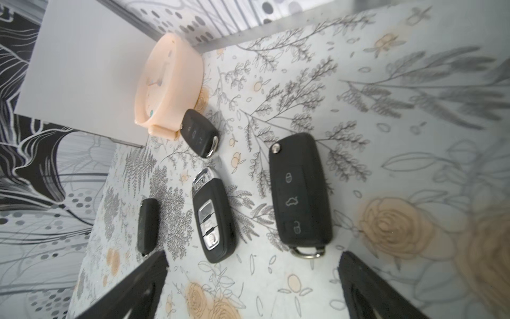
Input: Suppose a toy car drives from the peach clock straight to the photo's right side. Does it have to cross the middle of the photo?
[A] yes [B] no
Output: [A] yes
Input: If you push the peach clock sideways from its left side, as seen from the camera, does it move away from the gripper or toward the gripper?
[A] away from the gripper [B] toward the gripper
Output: [B] toward the gripper
